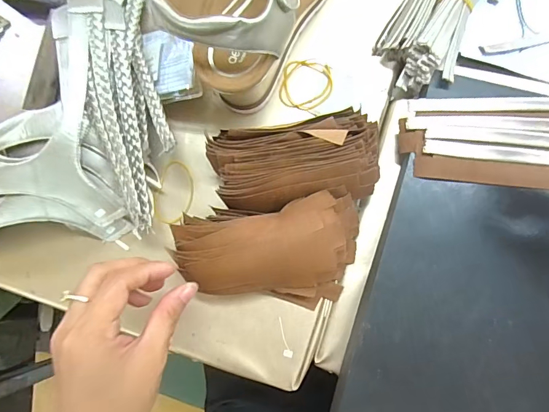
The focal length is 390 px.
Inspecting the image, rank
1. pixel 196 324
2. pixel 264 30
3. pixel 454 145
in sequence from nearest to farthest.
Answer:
pixel 264 30, pixel 454 145, pixel 196 324

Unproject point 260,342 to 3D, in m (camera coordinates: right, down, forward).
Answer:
(-0.012, 0.118, 0.339)

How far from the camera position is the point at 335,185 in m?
0.31

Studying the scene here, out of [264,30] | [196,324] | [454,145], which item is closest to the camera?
[264,30]

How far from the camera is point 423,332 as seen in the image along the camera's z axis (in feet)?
1.00

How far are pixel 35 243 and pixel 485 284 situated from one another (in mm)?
398

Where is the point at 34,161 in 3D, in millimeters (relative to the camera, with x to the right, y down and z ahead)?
(-187, -35, 325)

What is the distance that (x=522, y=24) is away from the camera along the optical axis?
34.3cm

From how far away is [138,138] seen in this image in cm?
33.5

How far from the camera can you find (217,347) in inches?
13.56

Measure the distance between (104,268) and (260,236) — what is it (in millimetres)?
107

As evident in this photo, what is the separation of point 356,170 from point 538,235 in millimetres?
160

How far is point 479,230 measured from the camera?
0.31m

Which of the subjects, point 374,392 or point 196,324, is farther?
point 196,324

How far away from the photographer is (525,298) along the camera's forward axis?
30.1 centimetres

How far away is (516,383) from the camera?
29.3 centimetres

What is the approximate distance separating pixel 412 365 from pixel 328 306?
8.2 cm

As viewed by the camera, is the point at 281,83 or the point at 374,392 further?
the point at 281,83

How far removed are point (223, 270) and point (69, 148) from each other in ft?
0.52

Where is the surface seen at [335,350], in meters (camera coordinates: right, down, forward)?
(0.053, 0.125, 0.336)

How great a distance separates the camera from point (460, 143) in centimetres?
31.2

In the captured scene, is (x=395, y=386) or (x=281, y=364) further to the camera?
(x=281, y=364)

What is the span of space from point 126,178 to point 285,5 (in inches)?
7.05
